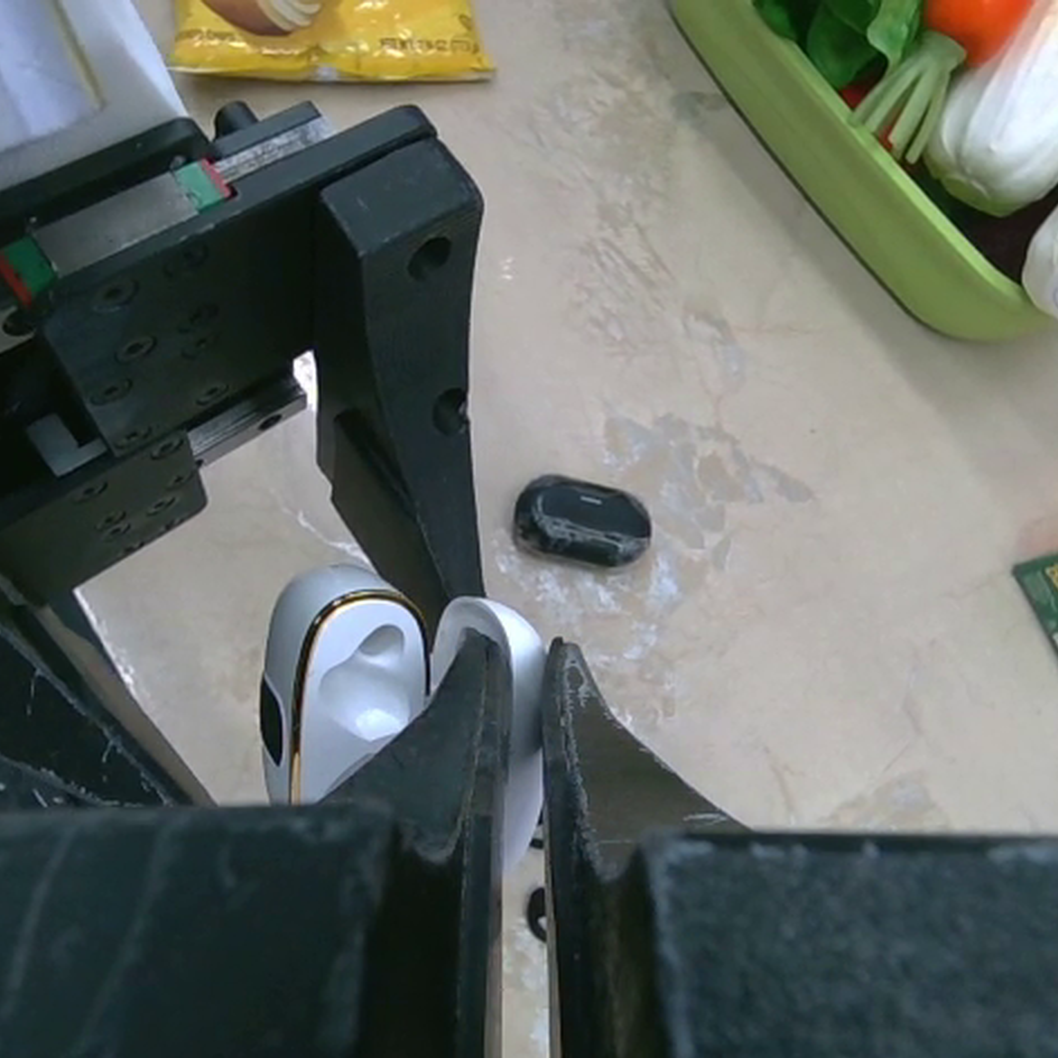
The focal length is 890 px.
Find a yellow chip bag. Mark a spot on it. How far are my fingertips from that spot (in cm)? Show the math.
Where the fingertips would meet: at (524, 657), depth ≈ 14.9 cm
Yellow chip bag: at (258, 39), depth ≈ 45.4 cm
Ahead = object depth - fingertip depth = 45.4 - 14.9 = 30.5 cm
Right of the fingertips ≈ -14.1 cm
Down from the fingertips ≈ -28.4 cm
Distance = √(ahead² + right² + down²) = √(30.5² + (-14.1)² + (-28.4)²) = 44.0 cm
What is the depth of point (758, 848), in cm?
3.3
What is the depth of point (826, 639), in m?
0.447
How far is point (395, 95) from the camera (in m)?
0.486
